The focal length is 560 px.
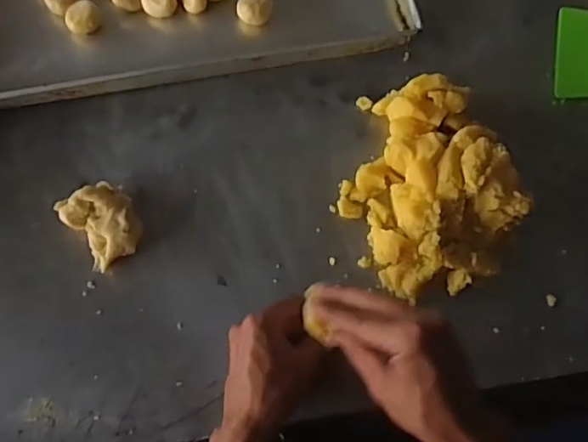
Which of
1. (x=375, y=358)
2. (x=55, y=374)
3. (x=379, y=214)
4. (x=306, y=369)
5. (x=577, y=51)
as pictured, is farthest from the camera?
(x=577, y=51)

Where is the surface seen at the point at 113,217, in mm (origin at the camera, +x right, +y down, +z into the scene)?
(-172, -4, 535)

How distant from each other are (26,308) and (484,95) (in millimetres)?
518

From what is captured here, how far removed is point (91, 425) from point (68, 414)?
2.4 cm

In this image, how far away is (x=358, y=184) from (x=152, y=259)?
21.5 centimetres

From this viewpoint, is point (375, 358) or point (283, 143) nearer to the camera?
point (375, 358)

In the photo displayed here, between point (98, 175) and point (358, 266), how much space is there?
27.8cm

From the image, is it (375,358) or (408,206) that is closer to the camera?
(375,358)

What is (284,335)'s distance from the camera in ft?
1.455

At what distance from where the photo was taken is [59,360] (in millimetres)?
507

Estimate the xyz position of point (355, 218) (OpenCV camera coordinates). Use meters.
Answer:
(0.061, -0.002, 0.556)

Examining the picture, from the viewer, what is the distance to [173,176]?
57.6 cm

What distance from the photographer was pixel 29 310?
0.523 m

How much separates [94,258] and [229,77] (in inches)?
9.40

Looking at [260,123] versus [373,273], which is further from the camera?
[260,123]

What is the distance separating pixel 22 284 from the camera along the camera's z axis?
20.95 inches

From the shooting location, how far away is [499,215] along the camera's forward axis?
520 mm

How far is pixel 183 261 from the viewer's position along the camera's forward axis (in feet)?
1.775

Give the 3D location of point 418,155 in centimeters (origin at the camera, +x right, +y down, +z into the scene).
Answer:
(11.7, -6.2, 52.8)

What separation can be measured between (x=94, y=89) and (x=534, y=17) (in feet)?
1.643

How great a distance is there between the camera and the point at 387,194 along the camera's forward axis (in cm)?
55.6

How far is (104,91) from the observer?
605mm

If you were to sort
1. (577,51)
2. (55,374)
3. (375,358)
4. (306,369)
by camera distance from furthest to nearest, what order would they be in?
1. (577,51)
2. (55,374)
3. (306,369)
4. (375,358)
